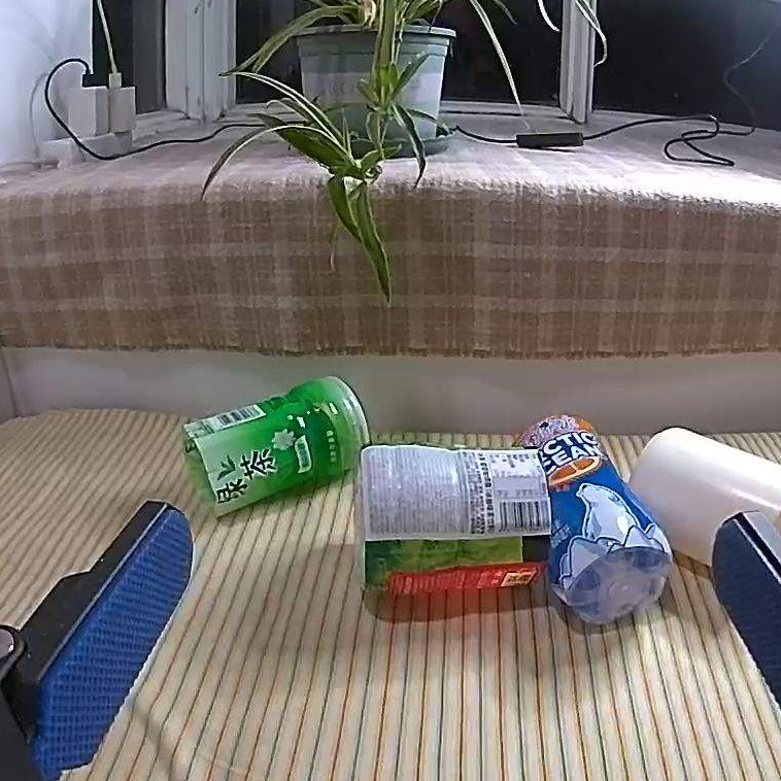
Q1. What's the minimum gripper opening that fits around the green cup at (x=303, y=437)? Answer in a sentence.
A1. The breadth of the green cup at (x=303, y=437) is about 6.1 cm.

Q2. Work out how far the green cup at (x=303, y=437) is from the camera's viewpoint. Answer in a sentence.
A2. The camera is separated from the green cup at (x=303, y=437) by 39.6 cm.

Q3. Farther one, the white cup at (x=687, y=479) or the striped table cloth at (x=315, y=762)? Answer in a sentence.
A3. Of the white cup at (x=687, y=479) and the striped table cloth at (x=315, y=762), the camera is farther from the white cup.

